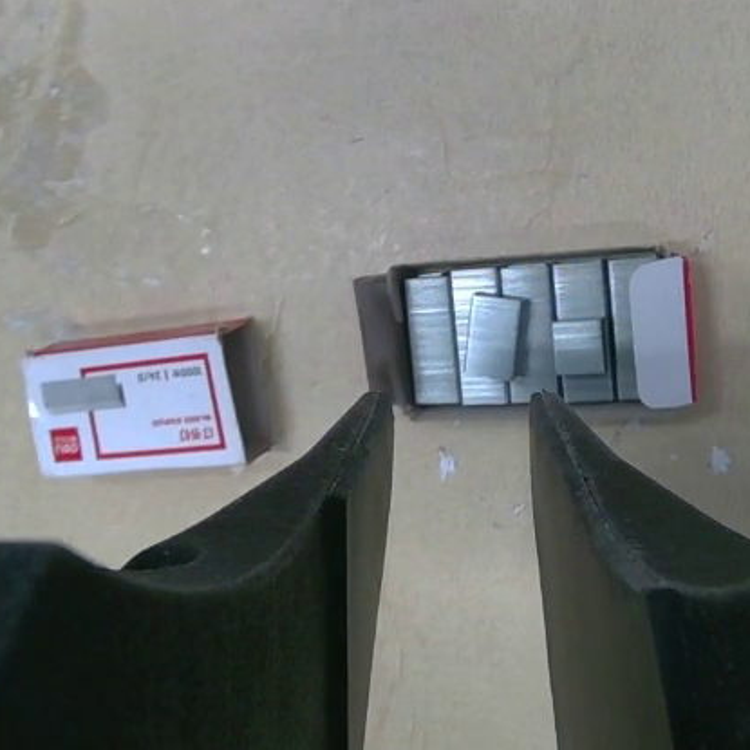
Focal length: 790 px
### For a 3 inches opening, is the small box @ (147, 402) narrow enough? Reply YES or NO.
YES.

### how long is the small box @ (147, 402) actually, not in the image
Measure in inches.
Roughly 2.8 inches.

### Tell me the distance from the viewpoint to the small box @ (147, 402). Measure in inches.
Roughly 8.5 inches.

